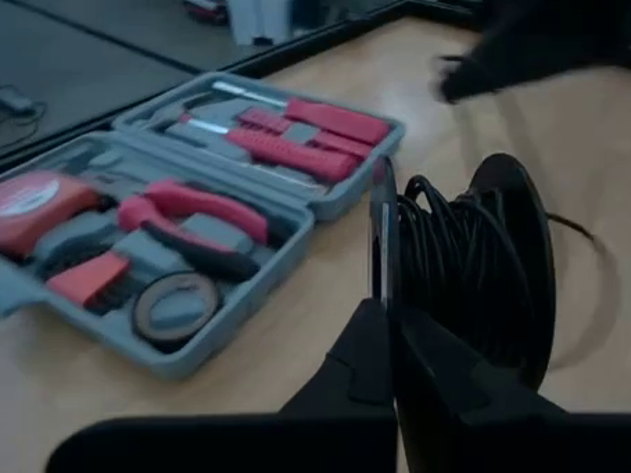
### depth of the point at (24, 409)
The camera sees the point at (24, 409) at a depth of 8.3 inches.

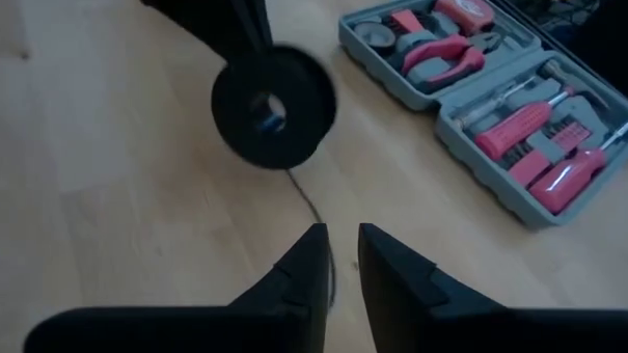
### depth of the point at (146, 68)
The camera sees the point at (146, 68) at a depth of 10.7 inches.

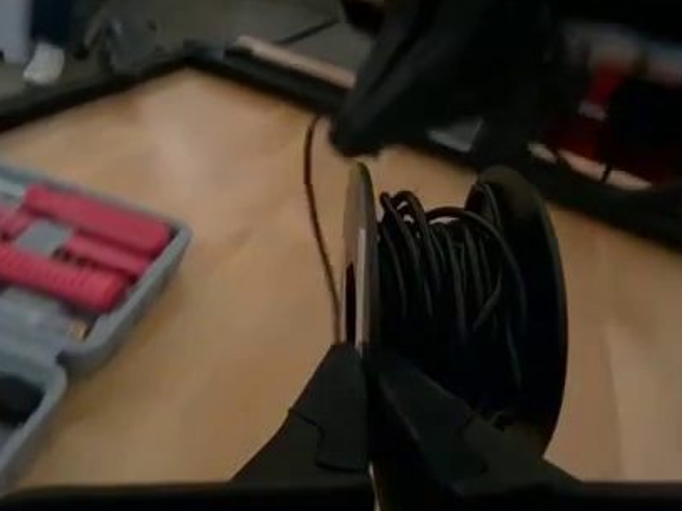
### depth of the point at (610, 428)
The camera sees the point at (610, 428) at a depth of 12.6 inches.

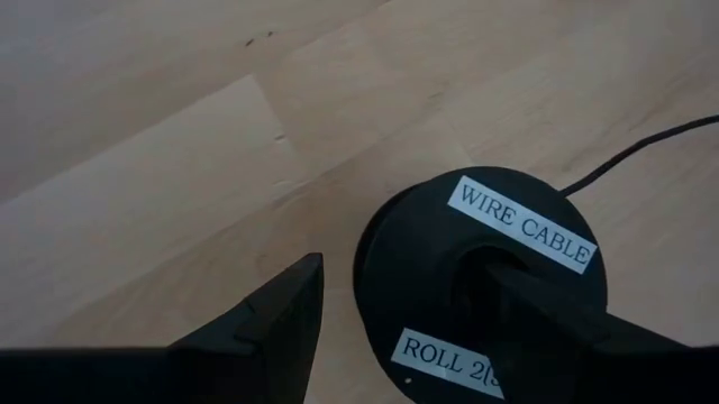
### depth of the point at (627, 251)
The camera sees the point at (627, 251) at a depth of 5.3 inches.

